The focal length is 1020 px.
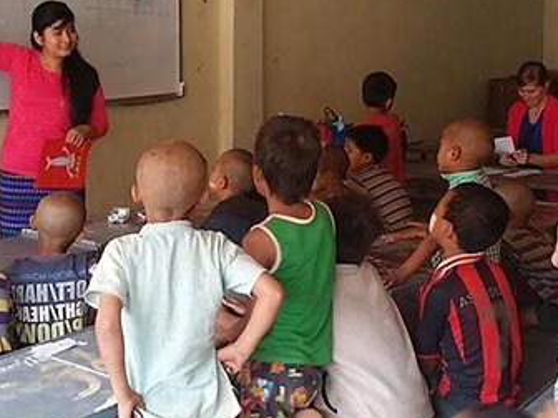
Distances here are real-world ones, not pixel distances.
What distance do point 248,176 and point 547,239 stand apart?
3.77ft

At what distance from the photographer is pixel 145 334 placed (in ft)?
6.50

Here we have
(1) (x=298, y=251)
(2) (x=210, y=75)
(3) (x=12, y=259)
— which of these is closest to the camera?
(1) (x=298, y=251)

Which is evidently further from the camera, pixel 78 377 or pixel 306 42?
pixel 306 42

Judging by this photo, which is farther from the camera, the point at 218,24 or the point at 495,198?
the point at 218,24

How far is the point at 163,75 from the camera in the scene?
5.29 meters

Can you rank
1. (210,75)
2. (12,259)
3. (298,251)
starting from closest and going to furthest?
(298,251)
(12,259)
(210,75)

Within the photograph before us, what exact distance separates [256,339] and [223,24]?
388cm

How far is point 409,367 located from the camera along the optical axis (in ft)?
8.59

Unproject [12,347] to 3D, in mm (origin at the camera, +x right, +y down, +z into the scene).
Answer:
(-645, 336, 2454)

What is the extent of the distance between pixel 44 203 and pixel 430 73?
5.60 meters

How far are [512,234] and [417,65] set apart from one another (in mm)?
4462

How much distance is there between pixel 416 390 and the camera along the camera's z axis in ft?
8.63

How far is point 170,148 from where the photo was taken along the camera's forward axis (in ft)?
6.56

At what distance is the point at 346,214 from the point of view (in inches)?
98.8

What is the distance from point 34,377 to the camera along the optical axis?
212 centimetres

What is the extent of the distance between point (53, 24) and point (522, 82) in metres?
2.36

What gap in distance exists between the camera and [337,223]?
250 centimetres

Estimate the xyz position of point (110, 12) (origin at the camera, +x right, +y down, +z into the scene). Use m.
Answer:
(-0.82, -0.95, 4.88)

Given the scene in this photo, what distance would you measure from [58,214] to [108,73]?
2364 millimetres

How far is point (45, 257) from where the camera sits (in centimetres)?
259

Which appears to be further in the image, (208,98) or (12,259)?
(208,98)

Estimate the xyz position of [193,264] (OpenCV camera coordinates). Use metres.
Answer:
(-0.17, 0.11, 1.98)
